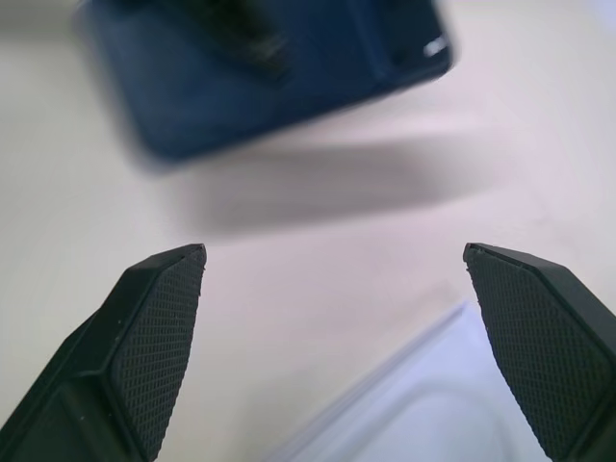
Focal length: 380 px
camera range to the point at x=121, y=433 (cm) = 6
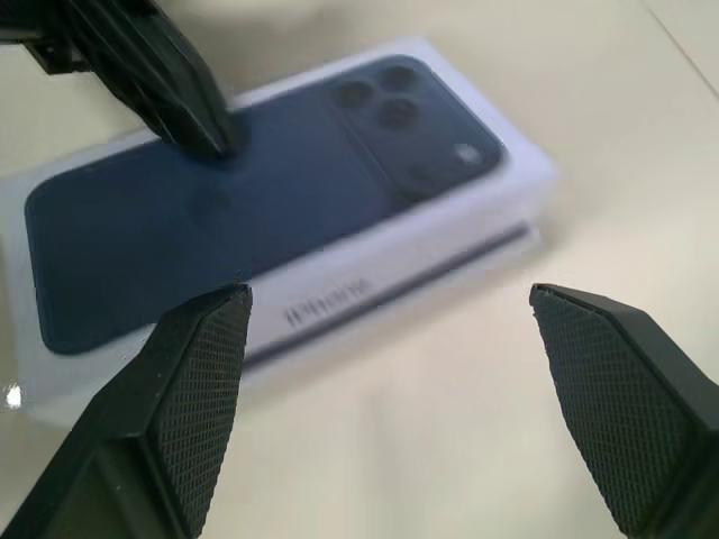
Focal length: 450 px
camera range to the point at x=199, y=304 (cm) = 8
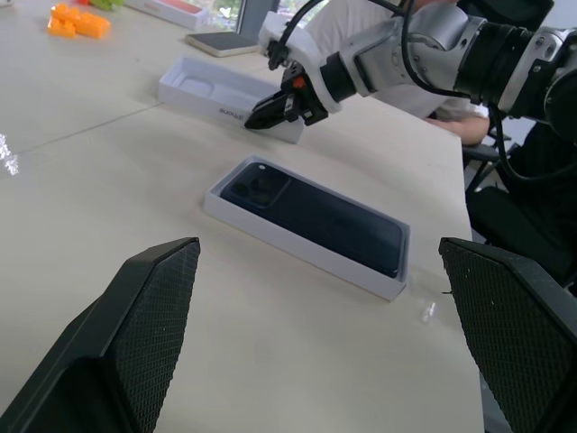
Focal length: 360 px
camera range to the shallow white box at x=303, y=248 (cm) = 27
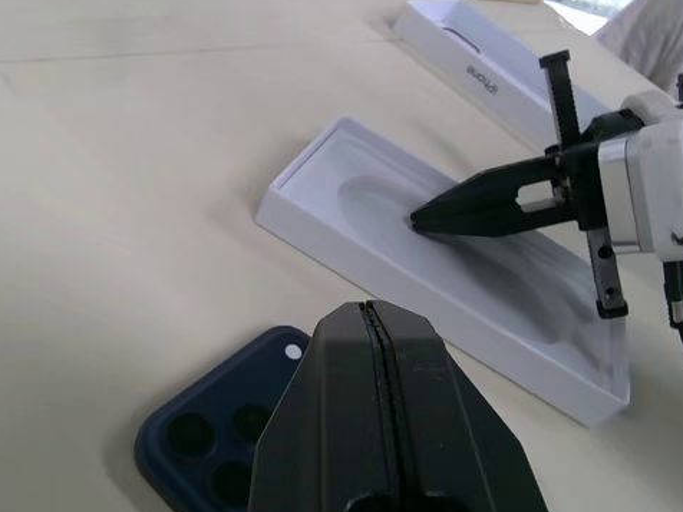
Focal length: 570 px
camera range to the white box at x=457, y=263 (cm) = 27
